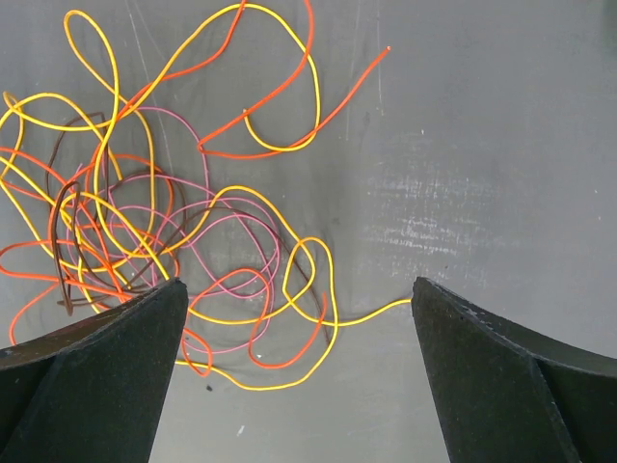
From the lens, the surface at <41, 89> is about 0.258 meters away.
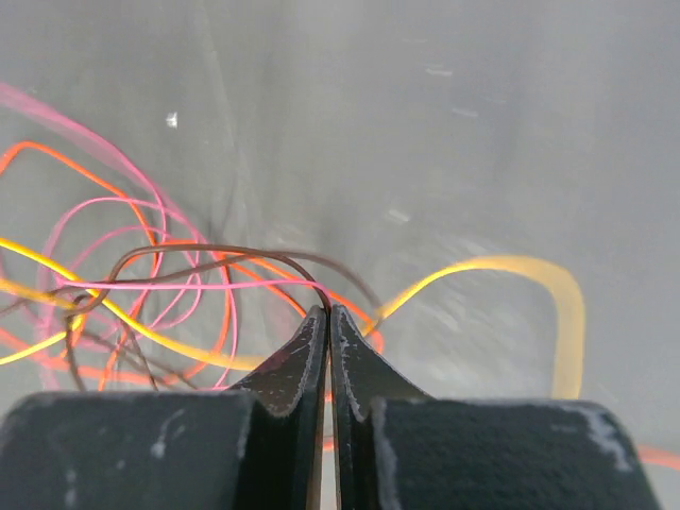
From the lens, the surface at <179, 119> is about 0.197 meters away.
